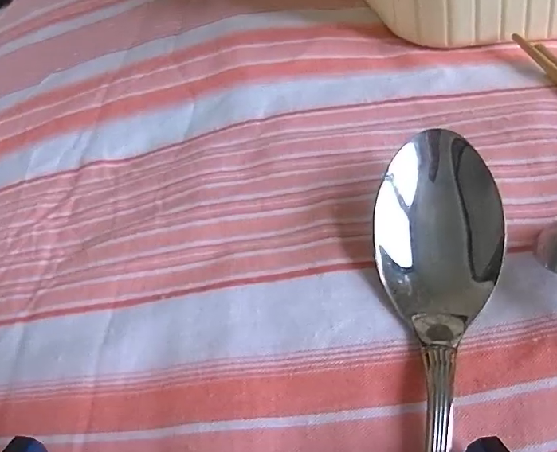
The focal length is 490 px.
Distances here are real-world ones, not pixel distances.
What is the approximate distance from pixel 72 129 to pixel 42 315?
0.115 m

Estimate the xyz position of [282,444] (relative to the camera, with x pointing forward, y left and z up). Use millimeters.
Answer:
(116, -1, -55)

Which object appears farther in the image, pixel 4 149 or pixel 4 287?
pixel 4 149

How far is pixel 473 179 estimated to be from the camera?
0.142 meters

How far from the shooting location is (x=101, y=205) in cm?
19.2

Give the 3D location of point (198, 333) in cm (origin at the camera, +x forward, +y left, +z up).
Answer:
(14.3, 2.4, -3.2)

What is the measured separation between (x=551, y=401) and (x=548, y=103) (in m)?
0.132

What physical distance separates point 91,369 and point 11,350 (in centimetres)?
3.7

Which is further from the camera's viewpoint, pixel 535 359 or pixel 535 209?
pixel 535 209

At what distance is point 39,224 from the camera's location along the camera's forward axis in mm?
194

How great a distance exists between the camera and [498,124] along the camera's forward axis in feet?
0.592

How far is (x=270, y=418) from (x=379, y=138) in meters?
0.114

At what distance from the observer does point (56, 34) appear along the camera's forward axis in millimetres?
348

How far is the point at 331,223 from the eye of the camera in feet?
0.532

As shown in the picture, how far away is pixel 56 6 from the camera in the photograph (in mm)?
410

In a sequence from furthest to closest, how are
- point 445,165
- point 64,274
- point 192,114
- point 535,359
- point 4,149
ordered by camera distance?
point 4,149 > point 192,114 > point 64,274 > point 445,165 > point 535,359

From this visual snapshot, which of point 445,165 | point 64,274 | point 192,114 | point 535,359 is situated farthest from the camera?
point 192,114

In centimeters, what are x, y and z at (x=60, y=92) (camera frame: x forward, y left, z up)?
(26.8, 12.8, 8.4)

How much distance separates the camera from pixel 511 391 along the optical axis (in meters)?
0.114

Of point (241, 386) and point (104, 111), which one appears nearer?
point (241, 386)

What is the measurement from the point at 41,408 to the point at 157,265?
6.2 centimetres

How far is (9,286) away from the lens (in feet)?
0.566

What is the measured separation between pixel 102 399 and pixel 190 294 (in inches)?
1.69
